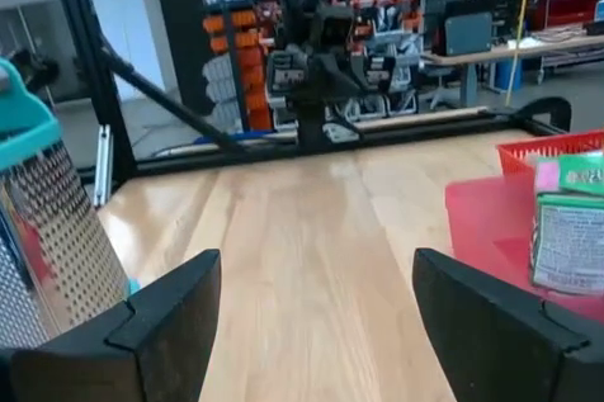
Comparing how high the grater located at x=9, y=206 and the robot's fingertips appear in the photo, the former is higher.
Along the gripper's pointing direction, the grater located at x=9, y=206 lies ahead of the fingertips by 16.3 cm.
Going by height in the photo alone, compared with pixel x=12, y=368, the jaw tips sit higher.
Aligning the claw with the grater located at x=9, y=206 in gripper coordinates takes 19.4 cm left and 5.0 cm down.
